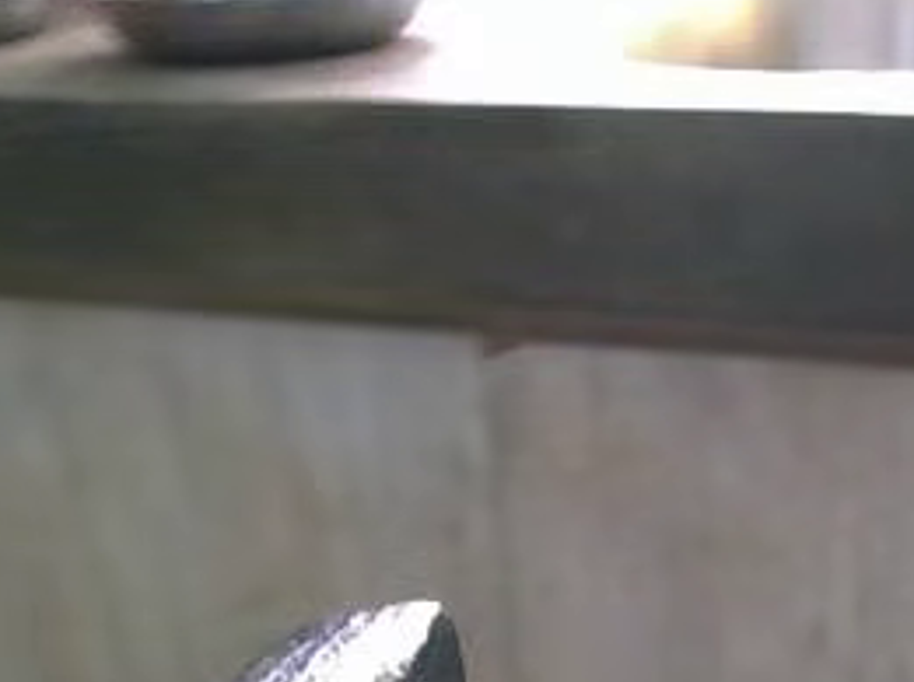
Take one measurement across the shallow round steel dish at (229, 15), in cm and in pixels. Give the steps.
Actual span ~ 12.9 cm
Edges: (112, 24), (419, 1)
Span in the image = sqrt((419 - 112)**2 + (24 - 1)**2) = 308 px
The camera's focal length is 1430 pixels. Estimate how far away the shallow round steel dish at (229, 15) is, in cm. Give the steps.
Distance from the camera = focal length * actual span / span in the image = 1430 * 12.9 / 308 = 59.9 cm
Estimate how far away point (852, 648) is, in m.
0.574
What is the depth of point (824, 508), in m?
0.546
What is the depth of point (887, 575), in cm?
55.1
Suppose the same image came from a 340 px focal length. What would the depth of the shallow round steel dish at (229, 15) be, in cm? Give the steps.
Distance from the camera = focal length * actual span / span in the image = 340 * 12.9 / 308 = 14.2 cm
